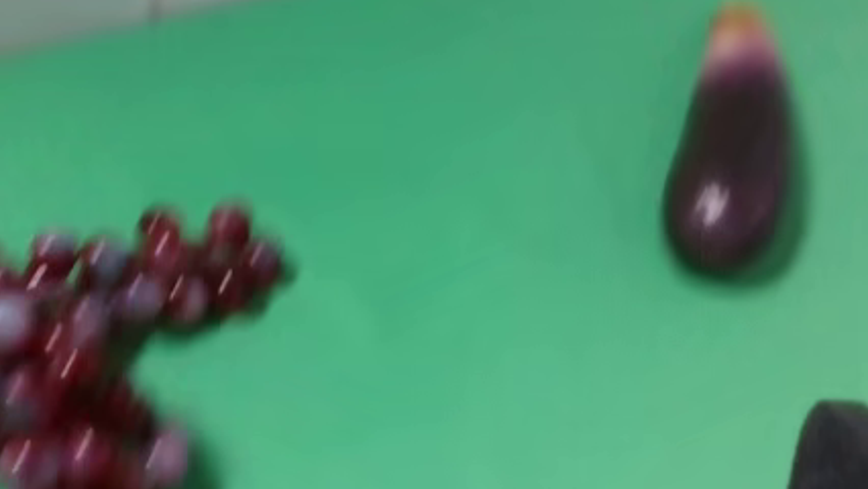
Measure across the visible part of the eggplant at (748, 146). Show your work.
Real span ≈ 3.5 cm
Edge pixels: (683, 128), (793, 159)
Span in pixels = √((793 - 683)² + (159 - 128)²) = 114 px
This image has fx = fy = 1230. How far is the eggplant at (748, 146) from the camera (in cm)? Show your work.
Distance = focal length · real span / span in pixels = 1230 · 3.5 / 114 = 37.8 cm
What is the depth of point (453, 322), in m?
0.385
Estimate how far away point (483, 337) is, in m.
0.381
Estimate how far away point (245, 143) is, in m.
0.467
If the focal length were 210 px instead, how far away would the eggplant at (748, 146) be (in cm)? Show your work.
Distance = focal length · real span / span in pixels = 210 · 3.5 / 114 = 6.4 cm
